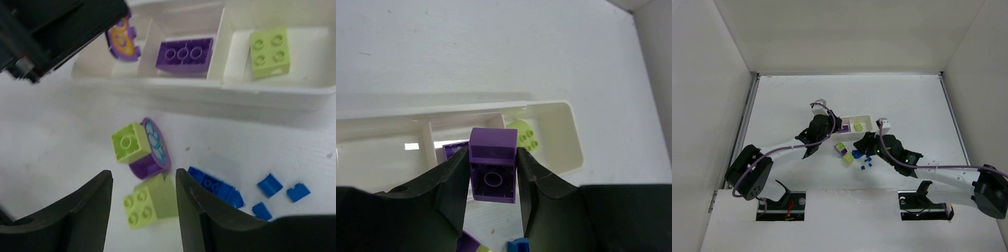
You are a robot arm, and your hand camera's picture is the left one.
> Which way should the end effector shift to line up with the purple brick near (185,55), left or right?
right
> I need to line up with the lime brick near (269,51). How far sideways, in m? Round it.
right 0.11
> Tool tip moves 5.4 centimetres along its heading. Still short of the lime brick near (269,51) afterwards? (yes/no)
Yes.
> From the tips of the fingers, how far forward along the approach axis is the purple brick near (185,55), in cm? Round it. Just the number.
16
